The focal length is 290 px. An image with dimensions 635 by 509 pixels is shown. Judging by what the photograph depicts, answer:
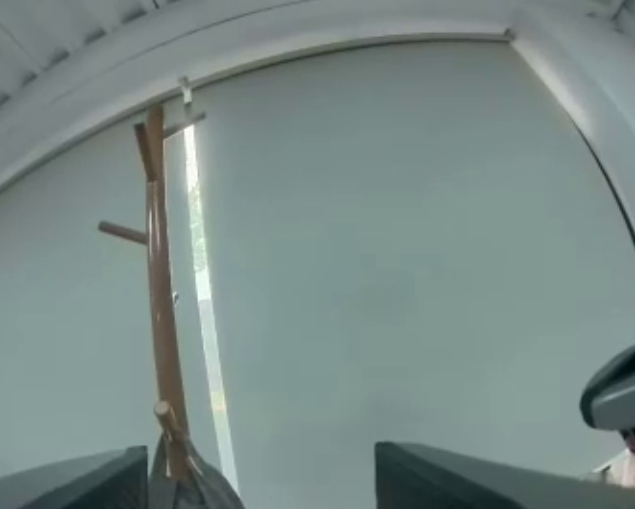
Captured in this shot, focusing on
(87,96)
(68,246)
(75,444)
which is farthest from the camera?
(87,96)

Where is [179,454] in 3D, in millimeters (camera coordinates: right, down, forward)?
(-152, 225, 254)

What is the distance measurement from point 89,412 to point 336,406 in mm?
921

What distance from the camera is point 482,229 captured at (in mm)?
967

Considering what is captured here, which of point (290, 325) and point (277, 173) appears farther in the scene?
point (277, 173)

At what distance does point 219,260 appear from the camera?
3.162 ft

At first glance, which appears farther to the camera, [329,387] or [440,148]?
[440,148]

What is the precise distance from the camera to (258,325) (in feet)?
2.872

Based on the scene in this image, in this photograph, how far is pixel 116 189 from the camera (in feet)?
3.694

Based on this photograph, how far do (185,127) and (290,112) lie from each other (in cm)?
78.7

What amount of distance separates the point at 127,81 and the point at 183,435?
166.8 centimetres

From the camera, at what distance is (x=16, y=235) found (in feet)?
3.648

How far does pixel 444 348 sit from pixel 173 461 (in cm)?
80.2

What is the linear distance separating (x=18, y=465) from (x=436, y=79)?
2.622 m

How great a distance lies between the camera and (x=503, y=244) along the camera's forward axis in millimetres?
946

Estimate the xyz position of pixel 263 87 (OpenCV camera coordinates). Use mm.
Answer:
(-226, -785, 1271)

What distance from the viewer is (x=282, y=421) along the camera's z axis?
2.509 ft

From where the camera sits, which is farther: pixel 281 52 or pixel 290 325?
pixel 281 52

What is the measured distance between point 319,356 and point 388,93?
1.115 meters

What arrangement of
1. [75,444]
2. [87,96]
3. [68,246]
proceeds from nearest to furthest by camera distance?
[75,444] → [68,246] → [87,96]

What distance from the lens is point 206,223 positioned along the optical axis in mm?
1022

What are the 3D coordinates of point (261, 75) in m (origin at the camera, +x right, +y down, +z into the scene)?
(-0.240, -0.871, 1.304)

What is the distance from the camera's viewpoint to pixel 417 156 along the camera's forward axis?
1080 millimetres
